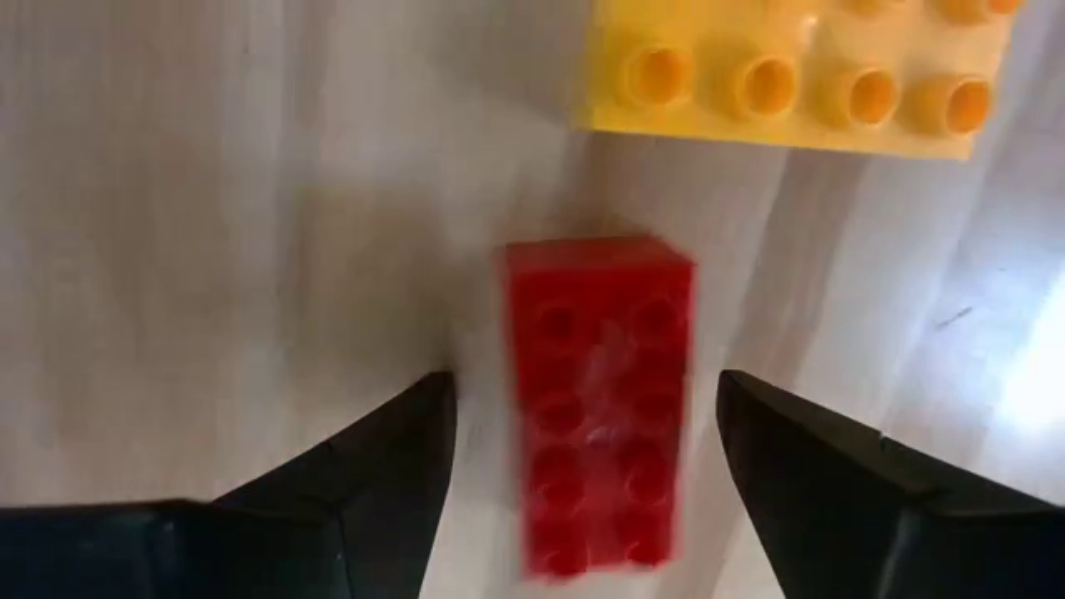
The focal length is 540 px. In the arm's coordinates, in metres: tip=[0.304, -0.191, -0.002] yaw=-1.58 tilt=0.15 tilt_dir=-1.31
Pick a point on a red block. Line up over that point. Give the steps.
Red block: pixel (598, 400)
Spot straight below the gripper: (593, 390)
Error right in the image ≈ -0.002 m
Error up in the image ≈ 0.006 m
Image right, in the arm's axes = (cos(yaw), sin(yaw)) = (cos(-1.58), sin(-1.58)) = (-0.009, -1.000)
Image up, in the arm's axes = (-sin(yaw), cos(yaw)) = (1.000, -0.009)
Move = error right * image right + error up * image up = -0.002 * (-0.009, -1.000) + 0.006 * (1.000, -0.009) = (0.006, 0.002) m
Target = tip + move = (0.304, -0.191) + (0.006, 0.002) = (0.310, -0.189) m
Distance to move = sqrt(0.006^2 + 0.002^2) = 0.006 m
Lined up to begin with (within 0.02 m)? 0.006 < 0.02, so yes
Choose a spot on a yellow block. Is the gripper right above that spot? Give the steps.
Yellow block: pixel (797, 72)
Spot straight below the gripper: (593, 390)
Error right in the image ≈ 0.023 m
Error up in the image ≈ 0.058 m
Image right, in the arm's axes = (cos(yaw), sin(yaw)) = (cos(-1.58), sin(-1.58)) = (-0.009, -1.000)
Image up, in the arm's axes = (-sin(yaw), cos(yaw)) = (1.000, -0.009)
Move = error right * image right + error up * image up = 0.023 * (-0.009, -1.000) + 0.058 * (1.000, -0.009) = (0.058, -0.024) m
Target = tip + move = (0.304, -0.191) + (0.058, -0.024) = (0.362, -0.215) m
Distance to move = sqrt(0.058^2 + (-0.024)^2) = 0.063 m
Lined up (within 0.02 m)? 0.063 >= 0.02, so no
